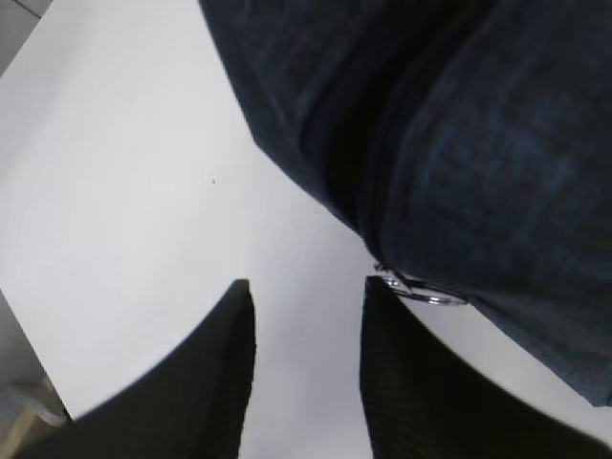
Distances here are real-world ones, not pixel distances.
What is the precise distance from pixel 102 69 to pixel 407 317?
15.24 inches

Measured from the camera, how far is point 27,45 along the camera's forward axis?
18.68 inches

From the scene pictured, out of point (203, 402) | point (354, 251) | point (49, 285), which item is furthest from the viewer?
point (49, 285)

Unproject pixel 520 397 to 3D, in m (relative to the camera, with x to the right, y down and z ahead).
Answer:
(0.085, 0.074, 0.189)

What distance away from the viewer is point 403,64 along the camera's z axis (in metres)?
0.067

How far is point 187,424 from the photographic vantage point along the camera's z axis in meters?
0.063

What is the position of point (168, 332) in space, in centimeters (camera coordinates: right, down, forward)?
(-8.4, 7.2, 28.4)

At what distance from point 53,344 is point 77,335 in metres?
0.025

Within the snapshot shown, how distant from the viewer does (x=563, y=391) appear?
18.3cm

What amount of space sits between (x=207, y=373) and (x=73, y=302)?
296 mm

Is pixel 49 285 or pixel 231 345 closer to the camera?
pixel 231 345

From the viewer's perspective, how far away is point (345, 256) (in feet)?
0.799

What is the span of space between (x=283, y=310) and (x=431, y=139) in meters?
0.203

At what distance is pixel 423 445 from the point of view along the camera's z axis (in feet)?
0.207

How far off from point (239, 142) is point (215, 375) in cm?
23.5

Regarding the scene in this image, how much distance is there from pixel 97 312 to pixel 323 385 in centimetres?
17.4

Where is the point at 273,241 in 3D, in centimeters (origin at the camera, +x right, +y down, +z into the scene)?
(-2.0, 1.7, 26.6)

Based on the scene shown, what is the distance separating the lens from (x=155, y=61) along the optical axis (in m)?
0.370

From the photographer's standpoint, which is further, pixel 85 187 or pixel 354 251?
pixel 85 187

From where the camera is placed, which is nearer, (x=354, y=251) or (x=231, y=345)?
(x=231, y=345)

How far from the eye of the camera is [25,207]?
39.0 cm

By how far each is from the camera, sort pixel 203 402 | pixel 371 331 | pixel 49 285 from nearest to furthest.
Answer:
pixel 203 402 < pixel 371 331 < pixel 49 285

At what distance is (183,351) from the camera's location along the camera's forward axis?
8.5 centimetres
